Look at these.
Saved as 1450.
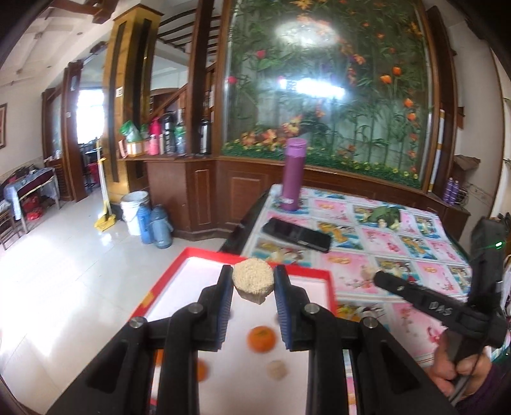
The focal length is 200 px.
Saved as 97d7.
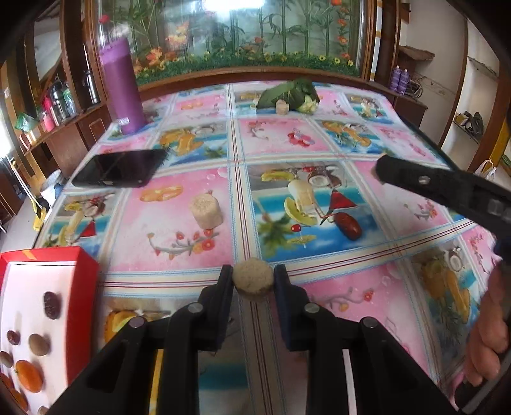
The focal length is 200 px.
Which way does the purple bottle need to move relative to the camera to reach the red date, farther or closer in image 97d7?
Closer.

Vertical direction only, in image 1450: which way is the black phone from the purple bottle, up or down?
Down.

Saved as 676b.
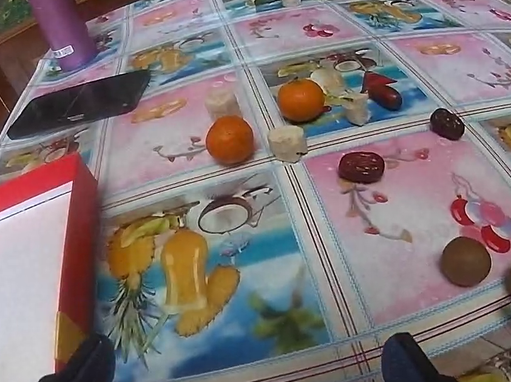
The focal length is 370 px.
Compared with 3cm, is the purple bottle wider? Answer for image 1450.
Yep.

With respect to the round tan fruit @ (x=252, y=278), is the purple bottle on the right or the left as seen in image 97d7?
Left.

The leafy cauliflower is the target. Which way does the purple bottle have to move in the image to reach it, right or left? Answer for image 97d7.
Right.

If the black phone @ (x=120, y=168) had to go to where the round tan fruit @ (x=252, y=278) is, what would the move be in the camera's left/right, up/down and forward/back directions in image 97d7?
18.9cm right; 10.8cm down; 11.6cm back.

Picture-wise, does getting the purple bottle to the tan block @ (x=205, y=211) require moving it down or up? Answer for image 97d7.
Down.

